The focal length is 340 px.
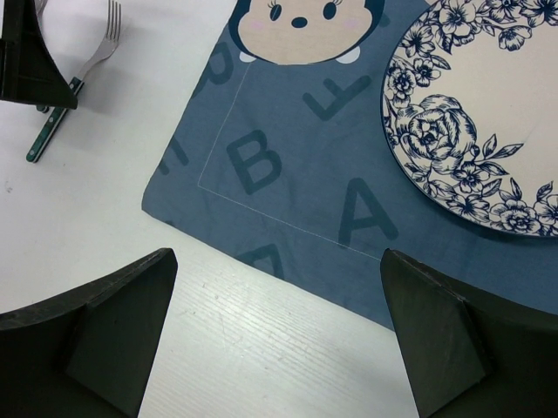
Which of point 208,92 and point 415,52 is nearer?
point 415,52

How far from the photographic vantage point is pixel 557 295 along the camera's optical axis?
0.243m

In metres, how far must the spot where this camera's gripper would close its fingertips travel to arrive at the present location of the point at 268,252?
0.161

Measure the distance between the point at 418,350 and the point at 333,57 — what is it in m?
0.284

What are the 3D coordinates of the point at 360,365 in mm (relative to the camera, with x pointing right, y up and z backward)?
(68, -126, -273)

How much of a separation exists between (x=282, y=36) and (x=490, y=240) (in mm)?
265

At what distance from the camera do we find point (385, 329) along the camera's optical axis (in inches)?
10.73

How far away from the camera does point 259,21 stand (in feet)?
1.155

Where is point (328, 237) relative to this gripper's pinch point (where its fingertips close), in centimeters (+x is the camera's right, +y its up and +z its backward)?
(4.5, -0.5, -14.6)

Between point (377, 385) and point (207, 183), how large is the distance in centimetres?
23.1

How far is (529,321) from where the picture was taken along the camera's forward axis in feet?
0.224

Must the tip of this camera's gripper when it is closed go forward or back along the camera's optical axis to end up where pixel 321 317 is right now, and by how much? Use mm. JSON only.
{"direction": "forward", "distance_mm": 139}

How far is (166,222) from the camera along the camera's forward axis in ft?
1.123

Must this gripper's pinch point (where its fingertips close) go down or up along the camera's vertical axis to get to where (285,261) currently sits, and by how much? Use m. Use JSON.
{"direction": "down", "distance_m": 0.027}

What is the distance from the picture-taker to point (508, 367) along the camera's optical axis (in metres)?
0.066

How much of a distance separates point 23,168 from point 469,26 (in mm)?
498

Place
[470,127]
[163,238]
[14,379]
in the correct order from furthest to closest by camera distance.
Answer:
1. [163,238]
2. [470,127]
3. [14,379]

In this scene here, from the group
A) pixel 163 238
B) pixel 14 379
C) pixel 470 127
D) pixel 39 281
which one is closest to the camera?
pixel 14 379

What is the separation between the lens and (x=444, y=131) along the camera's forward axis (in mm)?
278

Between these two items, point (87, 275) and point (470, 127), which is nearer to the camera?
point (470, 127)

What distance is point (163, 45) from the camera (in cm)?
38.4

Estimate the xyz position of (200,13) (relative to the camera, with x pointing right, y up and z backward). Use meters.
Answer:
(-0.083, 0.215, -0.377)

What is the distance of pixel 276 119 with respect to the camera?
32.7 centimetres

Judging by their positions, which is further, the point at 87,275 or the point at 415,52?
the point at 87,275

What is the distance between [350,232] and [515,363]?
22.8 centimetres

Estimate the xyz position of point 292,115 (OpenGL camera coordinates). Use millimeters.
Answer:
(15, 87, -323)

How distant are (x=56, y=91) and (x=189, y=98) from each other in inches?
5.21
